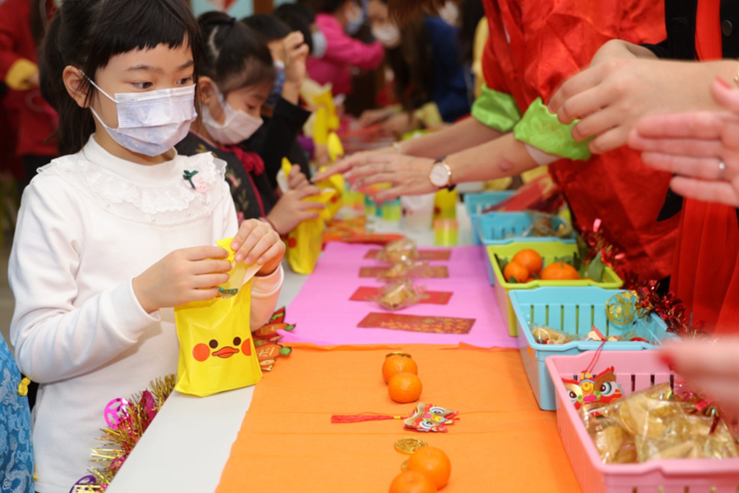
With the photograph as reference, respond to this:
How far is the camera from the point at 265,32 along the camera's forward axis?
2963 mm

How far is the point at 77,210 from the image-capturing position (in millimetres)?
1459

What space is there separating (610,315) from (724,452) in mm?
665

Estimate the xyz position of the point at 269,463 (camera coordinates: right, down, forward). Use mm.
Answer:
(-147, 320, 1110)

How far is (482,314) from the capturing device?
1820 millimetres

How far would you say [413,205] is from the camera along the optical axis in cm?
279

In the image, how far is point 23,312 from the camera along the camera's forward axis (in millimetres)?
1371

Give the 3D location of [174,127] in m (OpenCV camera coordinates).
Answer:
(-0.39, -0.24, 1.51)

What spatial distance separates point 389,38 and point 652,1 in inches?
151

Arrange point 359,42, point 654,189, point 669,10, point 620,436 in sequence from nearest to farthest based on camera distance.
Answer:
point 620,436
point 669,10
point 654,189
point 359,42

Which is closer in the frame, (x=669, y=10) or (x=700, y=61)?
(x=700, y=61)

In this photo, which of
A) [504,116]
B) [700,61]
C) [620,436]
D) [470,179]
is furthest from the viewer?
[504,116]

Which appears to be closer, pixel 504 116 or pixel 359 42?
pixel 504 116

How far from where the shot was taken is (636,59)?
3.39ft

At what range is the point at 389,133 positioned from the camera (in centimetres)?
511

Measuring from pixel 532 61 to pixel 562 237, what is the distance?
1.97ft

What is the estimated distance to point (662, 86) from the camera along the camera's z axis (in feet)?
3.30

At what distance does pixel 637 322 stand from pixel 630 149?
48 centimetres

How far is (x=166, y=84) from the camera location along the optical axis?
151 cm

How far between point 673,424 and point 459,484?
11.5 inches

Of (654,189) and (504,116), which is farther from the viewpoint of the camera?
(504,116)

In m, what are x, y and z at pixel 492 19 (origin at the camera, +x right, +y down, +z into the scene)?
(0.36, -0.67, 2.20)

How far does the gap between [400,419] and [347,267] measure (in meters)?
1.08
